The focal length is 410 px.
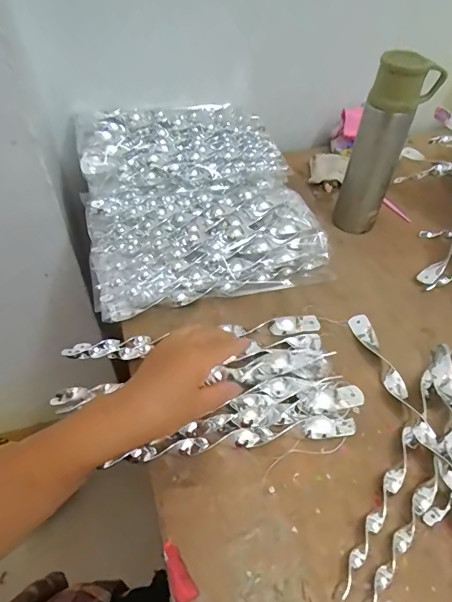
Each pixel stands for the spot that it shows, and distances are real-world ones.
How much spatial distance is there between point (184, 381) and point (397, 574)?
0.242 meters

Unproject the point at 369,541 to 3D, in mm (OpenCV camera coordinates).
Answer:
(125, 210, 359)

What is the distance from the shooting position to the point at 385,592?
336mm

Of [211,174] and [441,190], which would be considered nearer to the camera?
[211,174]

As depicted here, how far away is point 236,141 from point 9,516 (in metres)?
0.574

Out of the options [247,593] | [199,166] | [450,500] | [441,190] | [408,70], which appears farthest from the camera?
[441,190]

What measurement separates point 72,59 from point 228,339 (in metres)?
0.724

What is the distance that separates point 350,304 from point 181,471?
310 mm

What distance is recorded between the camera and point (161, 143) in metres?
0.607

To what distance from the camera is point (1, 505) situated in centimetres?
29.8

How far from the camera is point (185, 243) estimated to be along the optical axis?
0.524m

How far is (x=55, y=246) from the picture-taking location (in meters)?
0.666

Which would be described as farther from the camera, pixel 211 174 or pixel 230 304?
pixel 211 174

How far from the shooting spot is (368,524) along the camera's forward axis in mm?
368

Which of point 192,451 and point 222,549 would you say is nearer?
point 222,549

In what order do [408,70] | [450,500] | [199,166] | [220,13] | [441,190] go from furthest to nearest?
1. [220,13]
2. [441,190]
3. [199,166]
4. [408,70]
5. [450,500]

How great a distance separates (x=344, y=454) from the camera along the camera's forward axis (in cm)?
41.5

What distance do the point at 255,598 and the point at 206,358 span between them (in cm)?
19.6

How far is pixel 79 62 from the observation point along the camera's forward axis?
0.825m

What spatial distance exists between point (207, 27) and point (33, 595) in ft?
3.746

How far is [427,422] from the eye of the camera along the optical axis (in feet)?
1.421

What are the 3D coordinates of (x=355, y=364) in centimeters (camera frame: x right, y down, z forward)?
(15.5, 7.5, 49.1)

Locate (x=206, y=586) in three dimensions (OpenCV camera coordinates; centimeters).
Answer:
(-1.6, 23.4, 33.6)
